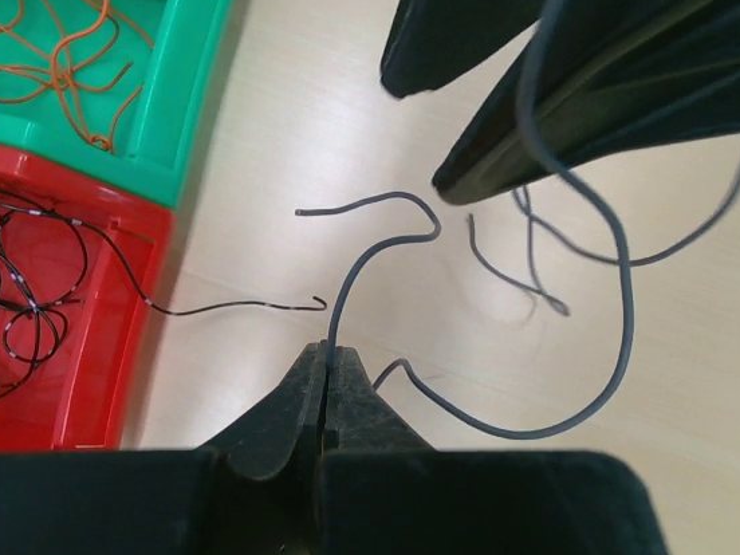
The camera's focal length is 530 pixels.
Question: What depth does the camera see the spot at x=132, y=327 at? In millimeters, please. Roughly is fine. Just the number.
Answer: 221

Question: How far does the camera sit from the spot at x=707, y=164? In millimeters, please. Roughly is fine. Just the number.
Answer: 295

Question: what is distance of the spot at x=115, y=315 to the camera
In millimeters, please. Roughly is fine. Just the number.
Answer: 215

Question: Give the depth of the spot at x=111, y=46 relative to the camera. In millimeters, please. Roughly is fine. Just the number.
Answer: 261

